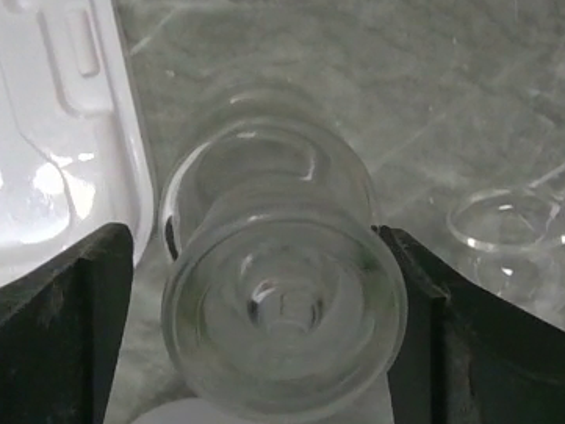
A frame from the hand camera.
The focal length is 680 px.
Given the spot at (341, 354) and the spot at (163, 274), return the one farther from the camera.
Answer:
spot at (163, 274)
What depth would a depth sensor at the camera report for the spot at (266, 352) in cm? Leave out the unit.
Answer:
10.9
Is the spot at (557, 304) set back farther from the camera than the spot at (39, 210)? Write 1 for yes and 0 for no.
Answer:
1
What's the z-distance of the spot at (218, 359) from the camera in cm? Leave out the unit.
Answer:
10.8
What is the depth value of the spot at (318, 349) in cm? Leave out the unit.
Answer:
11.0
